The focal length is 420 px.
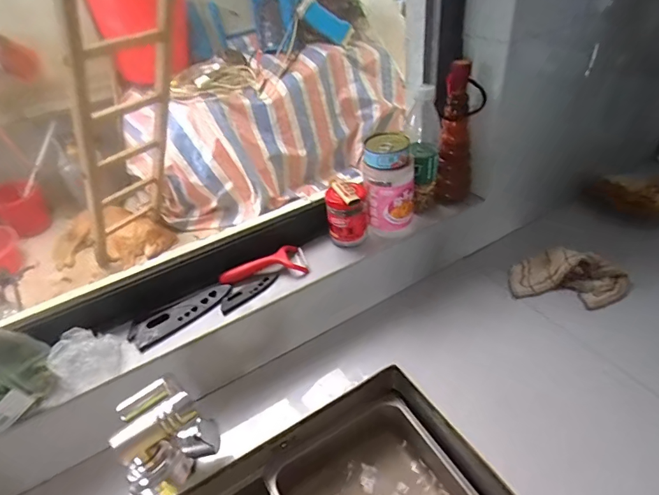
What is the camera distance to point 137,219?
261.3 centimetres

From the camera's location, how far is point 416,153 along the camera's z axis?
0.743m

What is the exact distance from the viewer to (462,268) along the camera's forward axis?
812 mm

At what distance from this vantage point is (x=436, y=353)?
78.3cm

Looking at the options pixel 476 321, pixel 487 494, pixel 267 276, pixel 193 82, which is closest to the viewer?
pixel 487 494

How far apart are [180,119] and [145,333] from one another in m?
2.176

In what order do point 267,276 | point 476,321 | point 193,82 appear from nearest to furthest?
point 267,276
point 476,321
point 193,82

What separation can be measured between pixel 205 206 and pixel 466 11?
245.9 cm

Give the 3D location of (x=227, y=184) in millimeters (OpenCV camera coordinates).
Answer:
(-680, -421, 2794)

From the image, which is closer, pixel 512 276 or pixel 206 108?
pixel 512 276

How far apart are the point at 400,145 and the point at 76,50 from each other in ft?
4.297

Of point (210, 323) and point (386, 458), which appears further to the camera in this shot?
point (386, 458)

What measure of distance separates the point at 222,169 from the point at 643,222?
2.330 m

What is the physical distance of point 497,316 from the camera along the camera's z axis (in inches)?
29.89

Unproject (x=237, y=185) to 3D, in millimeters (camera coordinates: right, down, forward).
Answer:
(-618, -412, 2820)

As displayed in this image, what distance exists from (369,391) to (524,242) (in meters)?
0.469

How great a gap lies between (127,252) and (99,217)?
46.7 centimetres

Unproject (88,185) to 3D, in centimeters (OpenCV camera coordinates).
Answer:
(-115.2, -29.5, 201.4)

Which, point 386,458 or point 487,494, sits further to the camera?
point 386,458

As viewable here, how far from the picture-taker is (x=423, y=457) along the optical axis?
2.192 ft

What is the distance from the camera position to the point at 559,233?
0.887 m

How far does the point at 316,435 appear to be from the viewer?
640 millimetres

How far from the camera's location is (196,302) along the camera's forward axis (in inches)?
25.46
